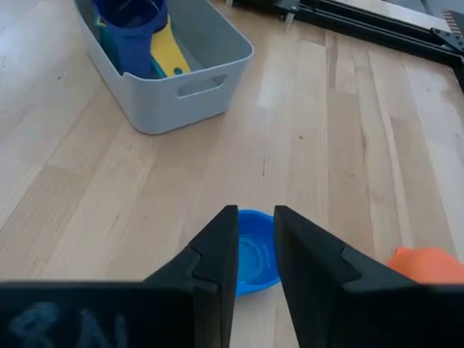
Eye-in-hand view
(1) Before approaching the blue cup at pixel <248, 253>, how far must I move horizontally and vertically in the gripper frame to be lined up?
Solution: Right by 1.3 cm; down by 10.2 cm.
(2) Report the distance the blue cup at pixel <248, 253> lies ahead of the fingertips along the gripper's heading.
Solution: 13.2 cm.
